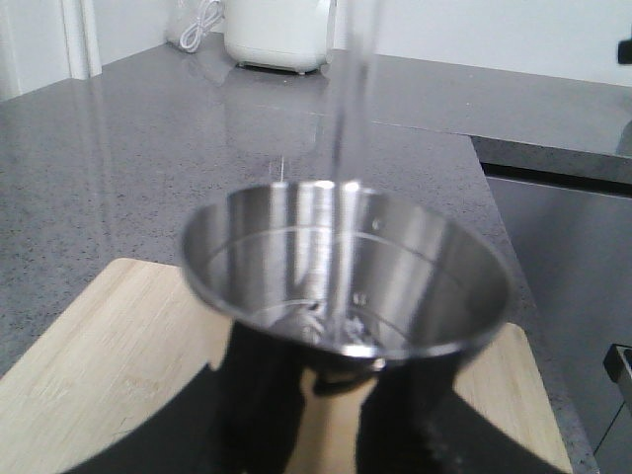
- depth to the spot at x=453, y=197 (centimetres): 53
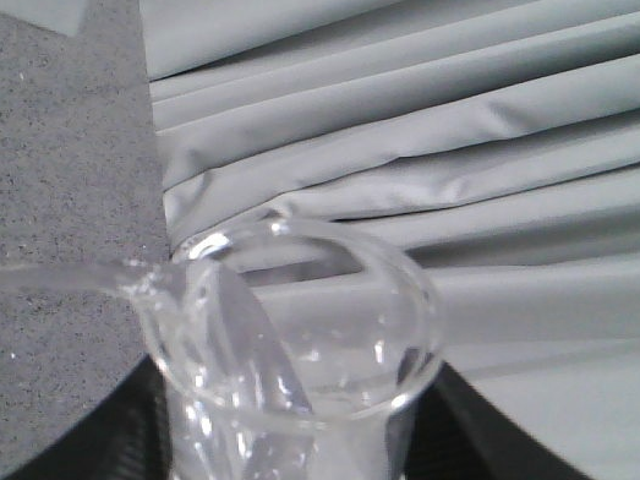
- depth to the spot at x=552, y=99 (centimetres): 52
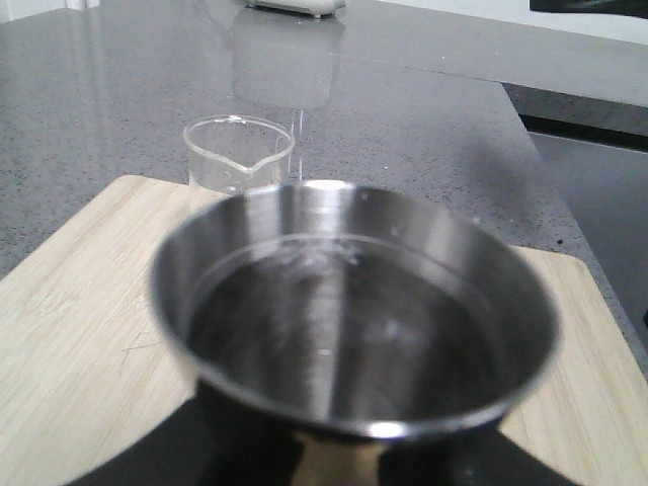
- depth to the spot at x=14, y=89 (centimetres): 44
